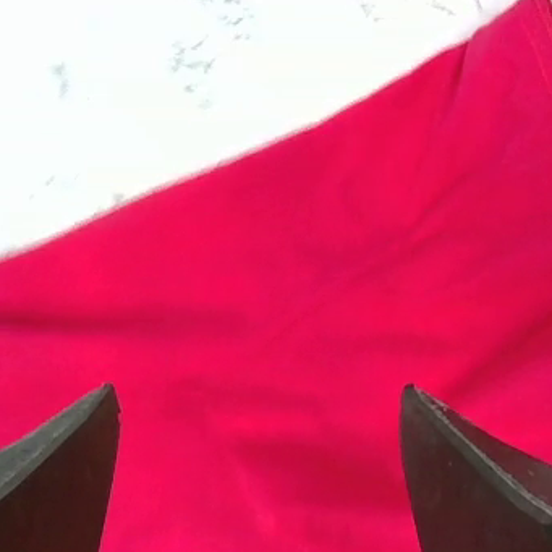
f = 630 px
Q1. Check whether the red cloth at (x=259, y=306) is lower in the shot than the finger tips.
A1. no

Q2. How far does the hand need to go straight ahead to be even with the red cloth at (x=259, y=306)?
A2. 139 mm

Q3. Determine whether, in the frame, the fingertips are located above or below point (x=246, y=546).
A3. above

